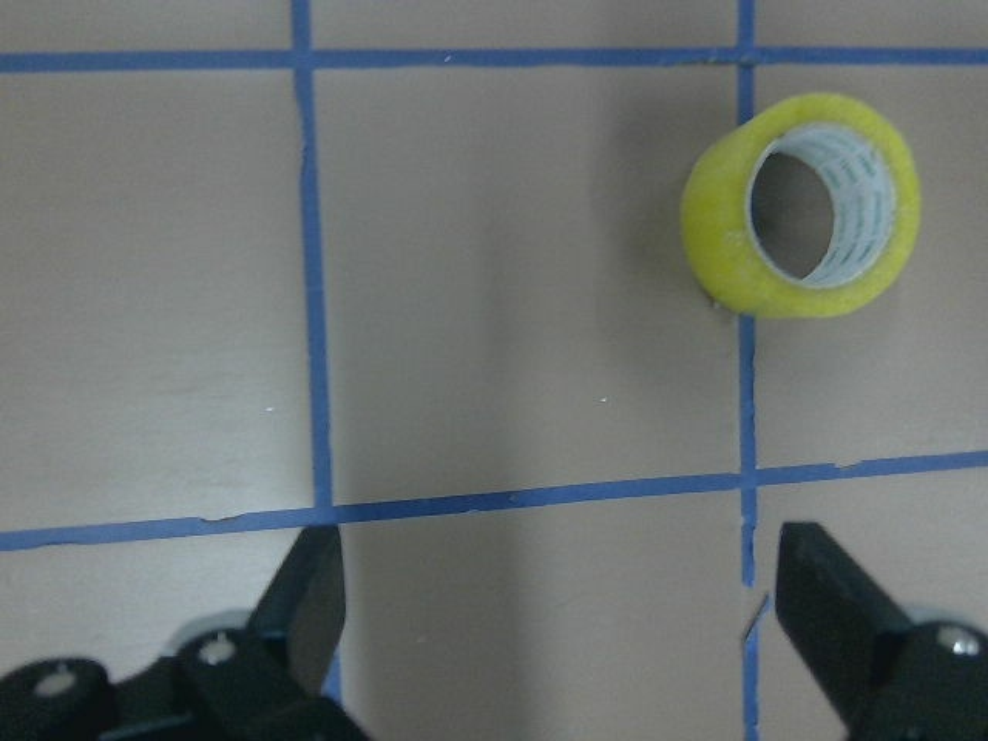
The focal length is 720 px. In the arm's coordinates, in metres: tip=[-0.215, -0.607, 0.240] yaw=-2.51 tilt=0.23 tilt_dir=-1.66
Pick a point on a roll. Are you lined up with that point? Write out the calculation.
Roll: at (831, 131)
Spot straight below the gripper: (471, 424)
Offset right in the image: about 0.180 m
Offset up in the image: about 0.150 m
Image right, in the arm's axes = (cos(yaw), sin(yaw)) = (cos(-2.51), sin(-2.51)) = (-0.807, -0.590)
Image up, in the arm's axes = (-sin(yaw), cos(yaw)) = (0.590, -0.807)
Move = offset right * image right + offset up * image up = 0.180 * (-0.807, -0.590) + 0.150 * (0.590, -0.807) = (-0.057, -0.227) m
Goal = tip + move = (-0.215, -0.607) + (-0.057, -0.227) = (-0.272, -0.834) m
Distance to move = sqrt((-0.057)^2 + (-0.227)^2) = 0.234 m
Lined up (within 0.02 m)? 0.234 >= 0.02, so no
